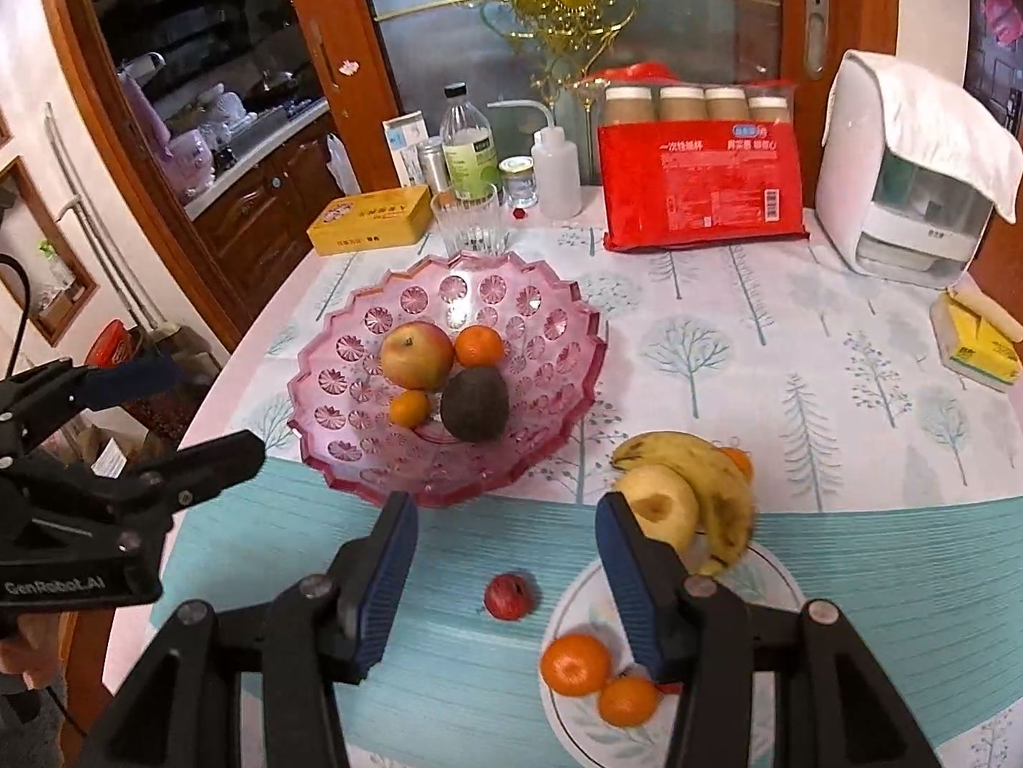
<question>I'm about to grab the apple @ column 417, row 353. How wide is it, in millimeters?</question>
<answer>68 millimeters.</answer>
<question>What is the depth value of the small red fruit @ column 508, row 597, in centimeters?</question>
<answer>26.6 centimeters.</answer>
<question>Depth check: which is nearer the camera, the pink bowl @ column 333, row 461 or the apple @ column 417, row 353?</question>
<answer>The pink bowl.</answer>
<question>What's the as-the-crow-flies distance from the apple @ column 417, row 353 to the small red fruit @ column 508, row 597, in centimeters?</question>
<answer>21.8 centimeters.</answer>
